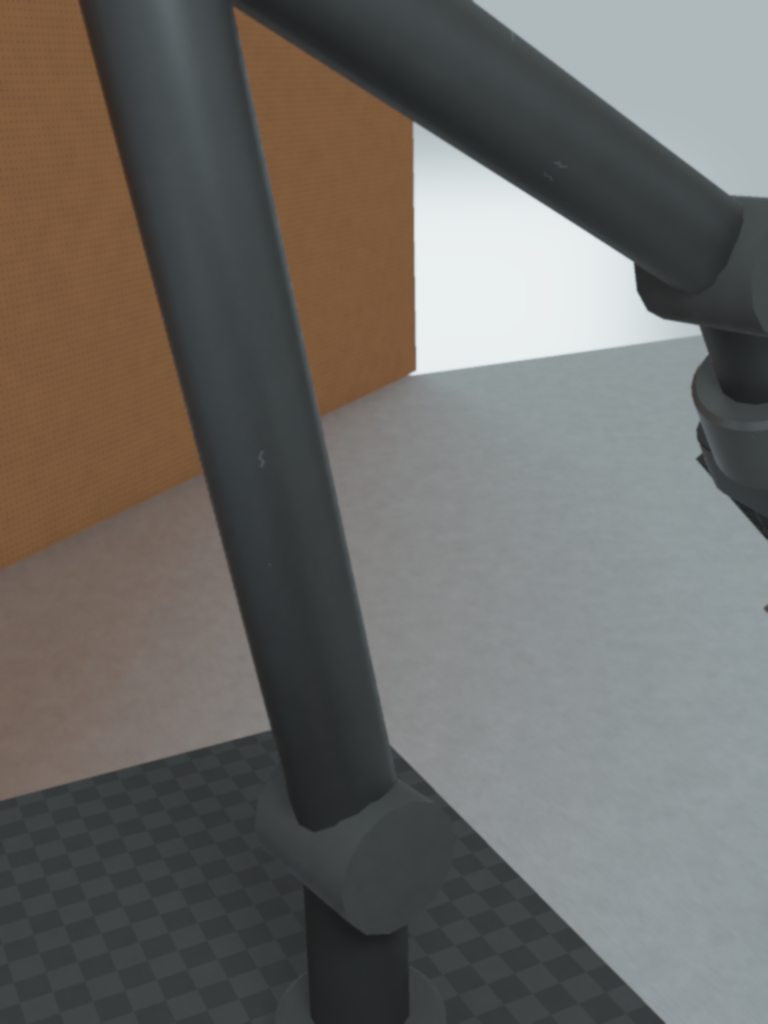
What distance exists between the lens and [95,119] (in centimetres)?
328.2

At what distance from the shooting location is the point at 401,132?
4.857 meters

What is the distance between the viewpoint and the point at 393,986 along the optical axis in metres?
0.522

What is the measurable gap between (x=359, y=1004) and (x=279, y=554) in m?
0.217

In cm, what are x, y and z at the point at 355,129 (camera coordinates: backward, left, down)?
(-452.9, 10.7, -144.1)

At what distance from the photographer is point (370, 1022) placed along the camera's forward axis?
1.711 feet

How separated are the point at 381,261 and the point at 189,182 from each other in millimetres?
4577

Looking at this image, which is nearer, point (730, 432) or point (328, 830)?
point (328, 830)

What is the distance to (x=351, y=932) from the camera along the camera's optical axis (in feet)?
1.656

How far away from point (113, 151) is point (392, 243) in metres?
1.748

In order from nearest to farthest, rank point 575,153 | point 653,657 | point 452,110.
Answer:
1. point 452,110
2. point 575,153
3. point 653,657

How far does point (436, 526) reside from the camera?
343.4 centimetres

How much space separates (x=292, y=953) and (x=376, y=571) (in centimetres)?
249.7

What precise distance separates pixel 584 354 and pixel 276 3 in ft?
17.278

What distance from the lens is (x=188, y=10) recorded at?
353mm

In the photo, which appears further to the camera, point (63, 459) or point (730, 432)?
point (63, 459)

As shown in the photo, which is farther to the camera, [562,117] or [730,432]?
[730,432]

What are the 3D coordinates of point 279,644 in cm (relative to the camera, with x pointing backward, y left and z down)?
(-44.7, 3.9, 4.9)

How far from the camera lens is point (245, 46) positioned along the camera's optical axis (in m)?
3.844

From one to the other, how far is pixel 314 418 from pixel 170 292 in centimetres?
6.7

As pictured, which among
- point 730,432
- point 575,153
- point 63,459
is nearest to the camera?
point 575,153

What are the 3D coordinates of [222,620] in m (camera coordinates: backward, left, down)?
(-2.863, 0.385, 0.258)

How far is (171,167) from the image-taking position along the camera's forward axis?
369 mm
